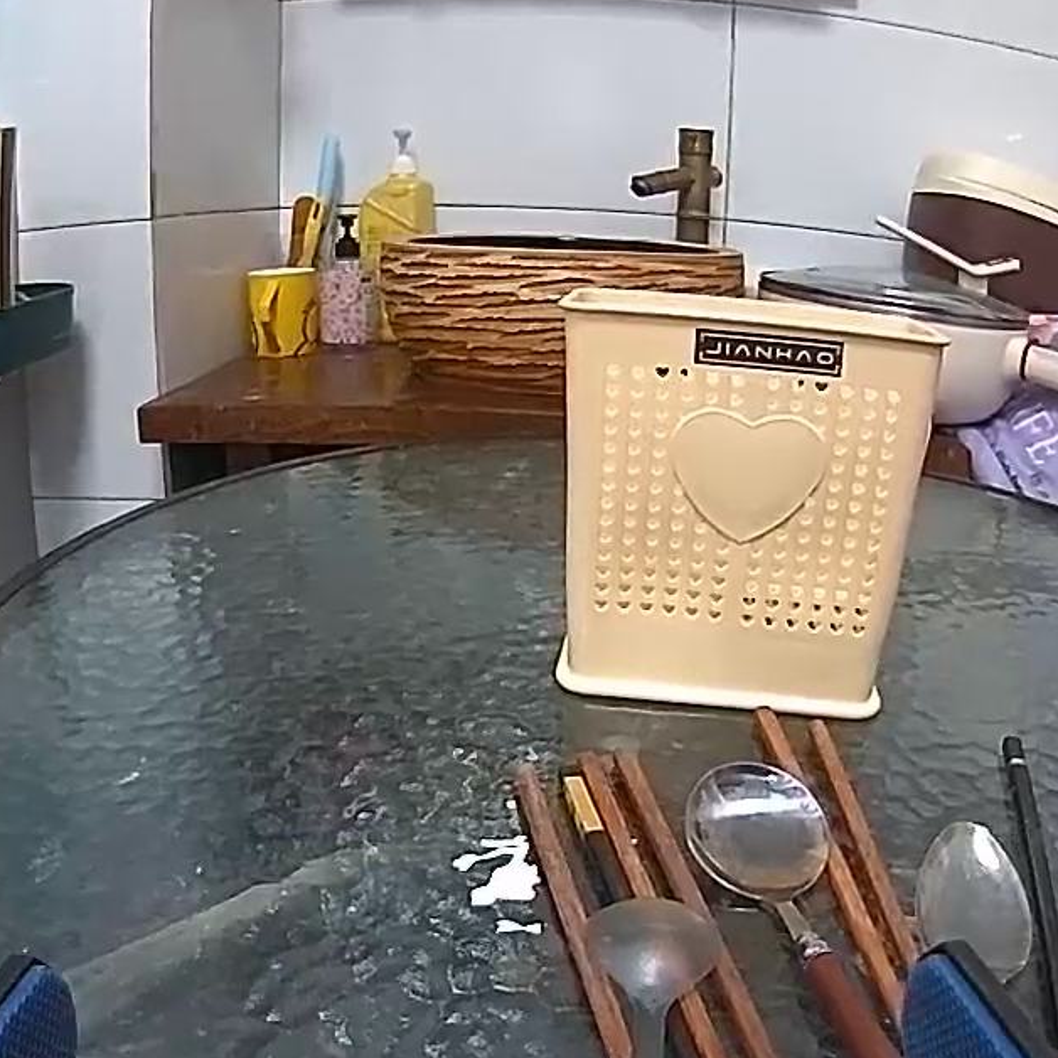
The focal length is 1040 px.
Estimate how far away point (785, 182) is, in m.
1.202
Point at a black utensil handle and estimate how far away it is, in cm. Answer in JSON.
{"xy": [1013, 753], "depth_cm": 36.6}
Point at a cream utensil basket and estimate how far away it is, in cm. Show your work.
Location: (742, 442)
Endpoints: (569, 488), (908, 518)
Size in the image = sqrt((908 - 569)^2 + (518 - 488)^2) = 340 px
Actual size: about 12.9 cm
Depth = focal length * actual size / size in the image = 1040 * 12.9 / 340 = 39.5 cm
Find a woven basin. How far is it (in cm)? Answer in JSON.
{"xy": [470, 305], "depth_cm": 92.4}
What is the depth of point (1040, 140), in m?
1.122
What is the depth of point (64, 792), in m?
0.343
